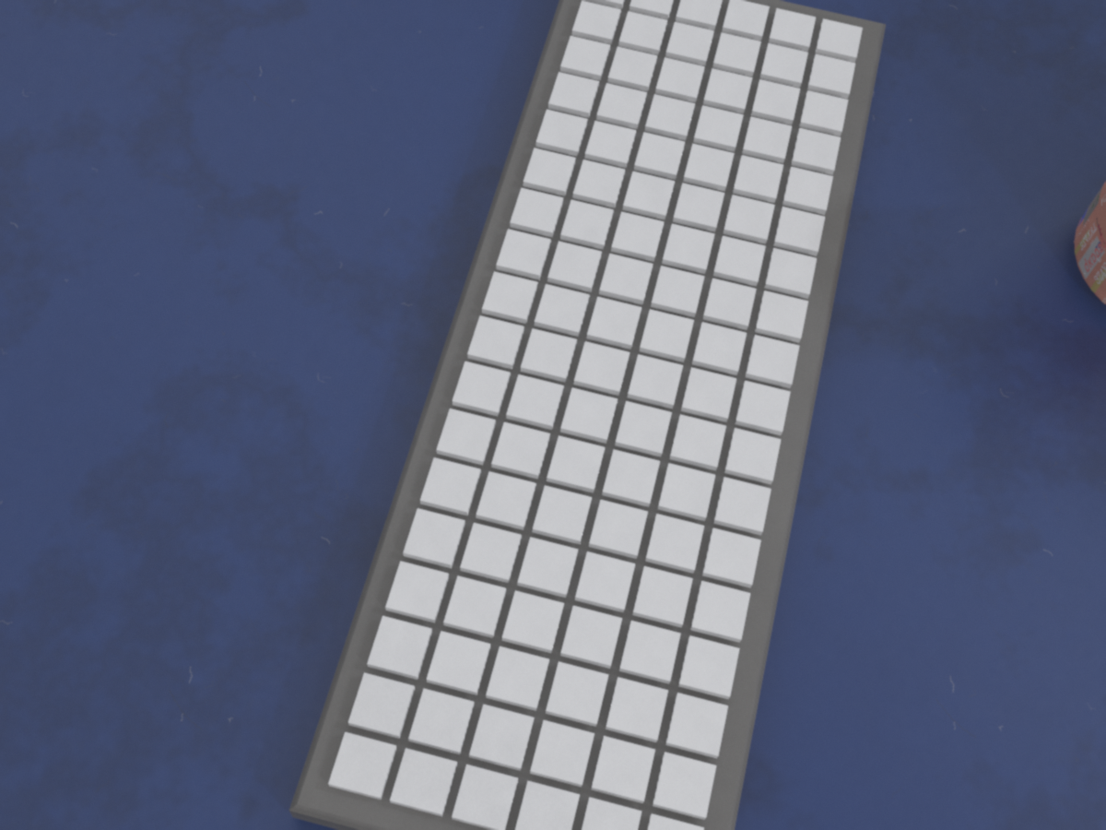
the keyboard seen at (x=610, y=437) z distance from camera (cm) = 48.1
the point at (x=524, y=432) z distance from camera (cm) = 47.7
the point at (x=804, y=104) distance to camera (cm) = 55.2
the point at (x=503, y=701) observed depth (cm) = 43.7
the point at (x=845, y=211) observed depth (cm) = 52.9
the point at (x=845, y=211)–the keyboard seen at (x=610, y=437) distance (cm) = 13.1
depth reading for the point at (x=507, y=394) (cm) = 48.7
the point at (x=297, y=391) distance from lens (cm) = 49.9
